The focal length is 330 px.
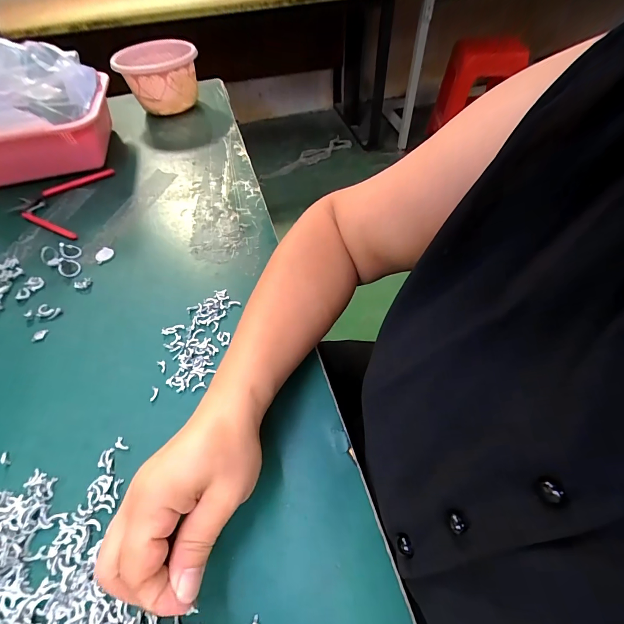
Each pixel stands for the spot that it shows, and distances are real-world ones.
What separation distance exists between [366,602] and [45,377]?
1.054 ft

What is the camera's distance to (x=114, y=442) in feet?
0.89

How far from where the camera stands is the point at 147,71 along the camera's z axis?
54.4cm

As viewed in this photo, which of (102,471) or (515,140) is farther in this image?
(102,471)

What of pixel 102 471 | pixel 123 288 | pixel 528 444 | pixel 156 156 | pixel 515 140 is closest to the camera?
pixel 528 444

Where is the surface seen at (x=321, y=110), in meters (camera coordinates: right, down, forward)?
(0.070, -1.455, 2.402)

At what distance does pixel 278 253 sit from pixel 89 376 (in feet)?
0.68

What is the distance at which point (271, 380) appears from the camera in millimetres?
239

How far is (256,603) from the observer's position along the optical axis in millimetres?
205

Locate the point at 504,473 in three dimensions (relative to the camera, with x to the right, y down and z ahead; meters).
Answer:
(0.089, 0.075, 0.154)

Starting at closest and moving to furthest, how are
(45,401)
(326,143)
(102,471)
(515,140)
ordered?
(515,140), (102,471), (45,401), (326,143)

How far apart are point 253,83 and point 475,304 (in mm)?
2226

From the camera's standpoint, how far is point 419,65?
2135 millimetres

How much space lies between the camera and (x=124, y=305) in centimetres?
36.3

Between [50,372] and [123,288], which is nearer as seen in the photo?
[50,372]

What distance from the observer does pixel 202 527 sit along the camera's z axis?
18.2 cm

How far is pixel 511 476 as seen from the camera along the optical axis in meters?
0.15

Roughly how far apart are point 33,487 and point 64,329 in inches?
6.11

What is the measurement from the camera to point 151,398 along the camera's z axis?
290mm

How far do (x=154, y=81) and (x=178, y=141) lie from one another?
10.1cm

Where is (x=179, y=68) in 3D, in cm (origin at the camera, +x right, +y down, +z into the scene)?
(-22.6, -41.6, 56.9)

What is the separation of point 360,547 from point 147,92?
72.1 centimetres
